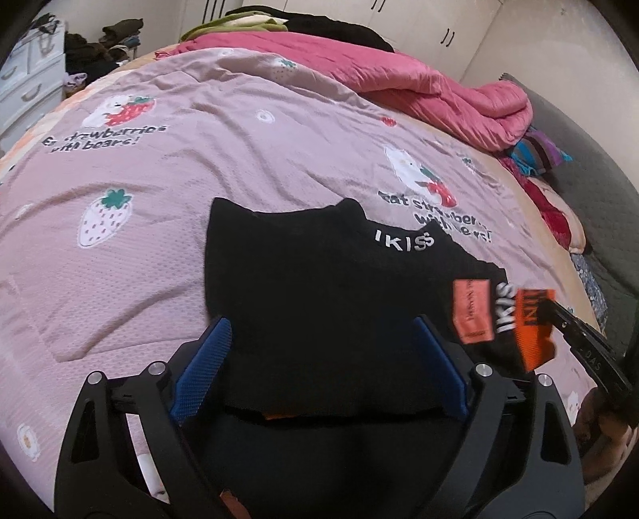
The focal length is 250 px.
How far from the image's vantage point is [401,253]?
0.874ft

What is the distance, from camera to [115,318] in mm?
132

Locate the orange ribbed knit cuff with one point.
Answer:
[535, 327]

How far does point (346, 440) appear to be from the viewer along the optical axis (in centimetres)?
13.6

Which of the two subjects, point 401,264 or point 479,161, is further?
point 479,161

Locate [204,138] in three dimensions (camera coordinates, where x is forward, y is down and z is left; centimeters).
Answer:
(27.3, -15.2, 15.1)

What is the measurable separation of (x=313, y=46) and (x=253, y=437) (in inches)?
33.71

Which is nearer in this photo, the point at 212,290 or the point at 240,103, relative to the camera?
the point at 212,290

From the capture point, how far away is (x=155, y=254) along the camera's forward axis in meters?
0.17

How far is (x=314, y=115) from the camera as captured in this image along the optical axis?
410 mm

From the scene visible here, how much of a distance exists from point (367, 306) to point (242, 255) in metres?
0.11

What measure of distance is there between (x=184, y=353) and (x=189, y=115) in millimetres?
368

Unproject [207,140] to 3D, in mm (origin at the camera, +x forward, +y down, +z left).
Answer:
(273, -148, 145)

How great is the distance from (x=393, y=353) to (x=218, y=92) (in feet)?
1.57

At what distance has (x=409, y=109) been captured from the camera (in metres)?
0.73

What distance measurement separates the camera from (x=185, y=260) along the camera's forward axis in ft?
0.61

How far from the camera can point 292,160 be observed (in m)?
0.31

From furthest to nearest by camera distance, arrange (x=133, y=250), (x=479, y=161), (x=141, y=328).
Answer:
(x=479, y=161) → (x=133, y=250) → (x=141, y=328)
